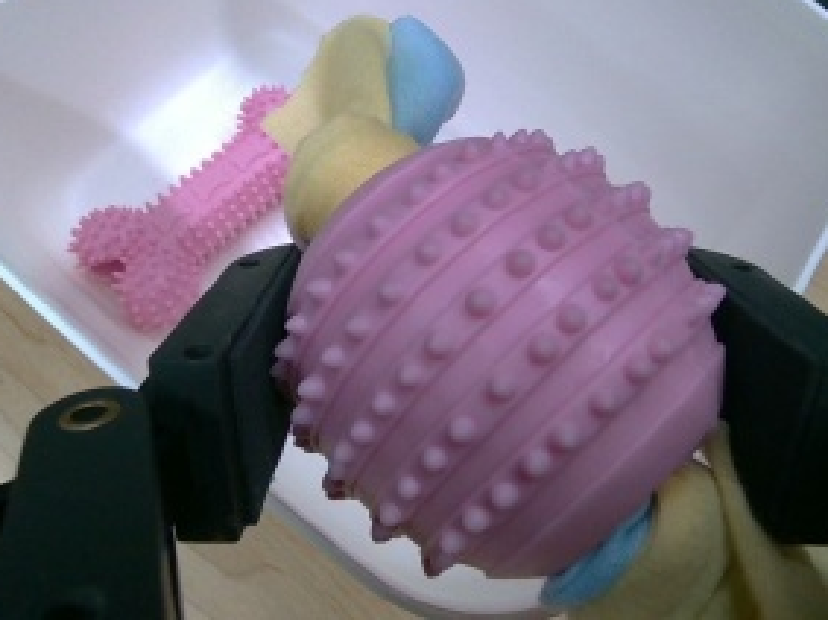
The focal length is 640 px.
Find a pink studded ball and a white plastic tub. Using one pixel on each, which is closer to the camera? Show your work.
Pink studded ball: at (501, 355), depth ≈ 6.4 cm
White plastic tub: at (36, 103), depth ≈ 25.1 cm
Comparison: 6.4 < 25.1
Closer to the camera: pink studded ball
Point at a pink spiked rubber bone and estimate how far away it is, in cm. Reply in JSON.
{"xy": [150, 247], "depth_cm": 24.7}
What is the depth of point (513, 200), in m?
0.07
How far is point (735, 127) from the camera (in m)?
0.20
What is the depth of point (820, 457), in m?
0.07
